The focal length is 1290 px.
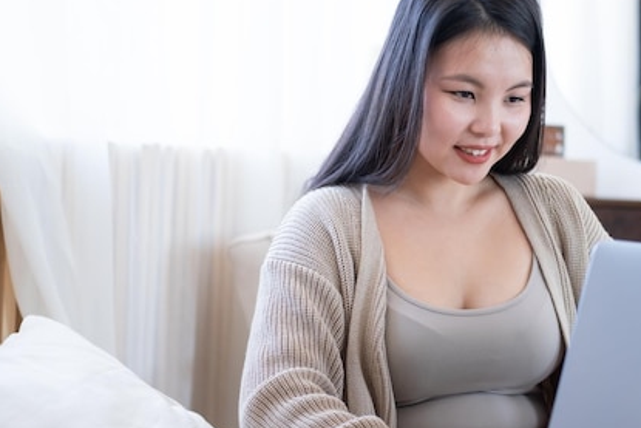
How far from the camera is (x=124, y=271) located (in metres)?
2.28

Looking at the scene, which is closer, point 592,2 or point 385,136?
point 385,136

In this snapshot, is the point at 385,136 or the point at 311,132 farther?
the point at 311,132

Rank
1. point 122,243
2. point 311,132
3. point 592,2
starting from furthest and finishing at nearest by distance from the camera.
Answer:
point 592,2 > point 311,132 > point 122,243

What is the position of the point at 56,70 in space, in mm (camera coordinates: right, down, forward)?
(-409, -223, 2029)

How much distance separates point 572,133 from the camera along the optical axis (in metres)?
3.68

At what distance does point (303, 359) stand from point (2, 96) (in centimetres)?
68

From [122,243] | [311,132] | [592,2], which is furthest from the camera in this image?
[592,2]

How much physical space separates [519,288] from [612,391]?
0.56 meters

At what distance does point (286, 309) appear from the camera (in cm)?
154

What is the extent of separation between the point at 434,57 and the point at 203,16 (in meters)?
0.94

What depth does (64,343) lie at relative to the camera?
5.73 ft

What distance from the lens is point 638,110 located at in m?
3.63

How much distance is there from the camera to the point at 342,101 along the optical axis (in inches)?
124

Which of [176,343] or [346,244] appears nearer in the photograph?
[346,244]

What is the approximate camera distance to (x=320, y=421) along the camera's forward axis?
144 cm

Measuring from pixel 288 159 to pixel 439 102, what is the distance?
120 cm

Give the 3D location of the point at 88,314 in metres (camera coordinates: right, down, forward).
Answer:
(-0.37, 0.16, 2.09)

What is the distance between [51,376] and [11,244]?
344 millimetres

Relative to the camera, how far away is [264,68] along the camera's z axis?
9.05ft

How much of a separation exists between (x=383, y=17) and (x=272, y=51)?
934 mm

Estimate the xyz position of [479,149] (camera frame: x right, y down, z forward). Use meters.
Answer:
(0.21, -0.08, 1.68)

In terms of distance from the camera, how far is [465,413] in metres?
1.61
